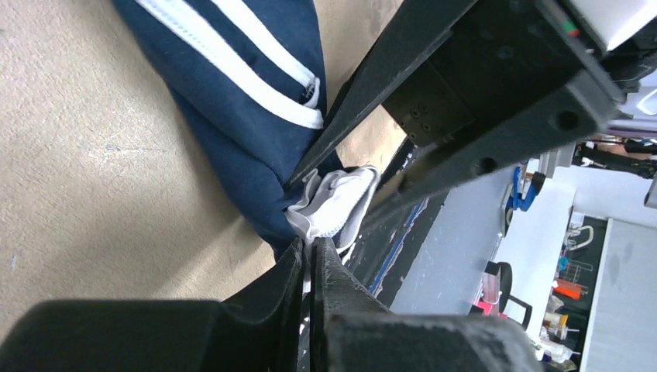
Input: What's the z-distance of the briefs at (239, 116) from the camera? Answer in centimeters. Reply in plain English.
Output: The camera sees the briefs at (239, 116) at a depth of 12.4 cm.
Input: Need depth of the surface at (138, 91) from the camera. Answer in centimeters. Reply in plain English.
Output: Judging by eye, the surface at (138, 91) is 11.4 cm from the camera.
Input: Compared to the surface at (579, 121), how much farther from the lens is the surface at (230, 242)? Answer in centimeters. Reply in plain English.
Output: Along the optical axis, the surface at (230, 242) is offset behind the surface at (579, 121) by 4.7 cm.
